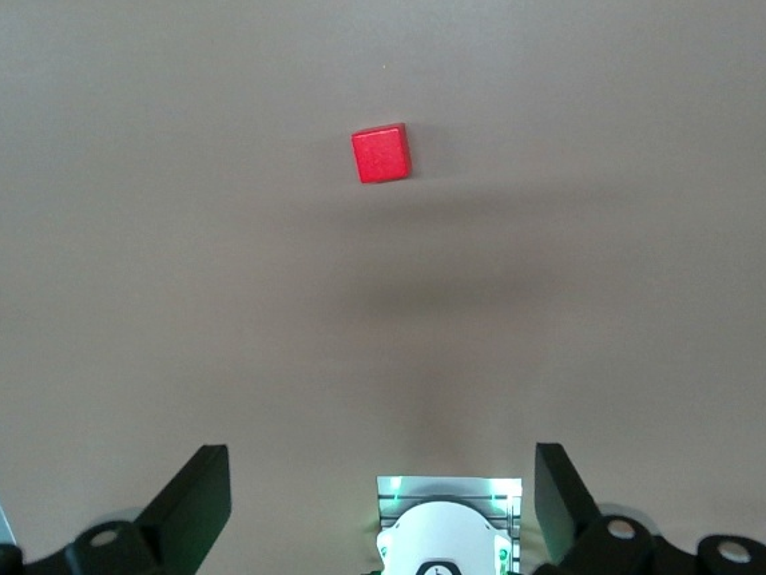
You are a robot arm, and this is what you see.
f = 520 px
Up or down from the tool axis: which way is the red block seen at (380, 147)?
Up.
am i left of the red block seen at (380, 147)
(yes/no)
No.
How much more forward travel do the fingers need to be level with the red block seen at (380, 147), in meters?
Around 0.359 m.
